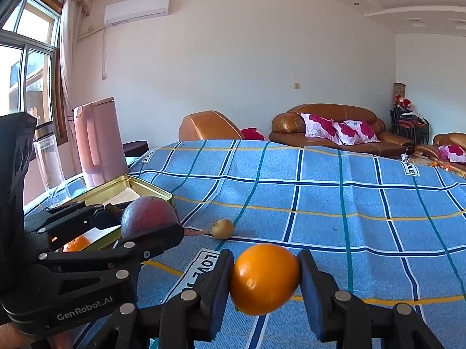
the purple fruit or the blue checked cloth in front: The purple fruit.
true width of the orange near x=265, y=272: 3.2 cm.
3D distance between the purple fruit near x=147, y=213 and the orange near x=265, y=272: 9.6 cm.
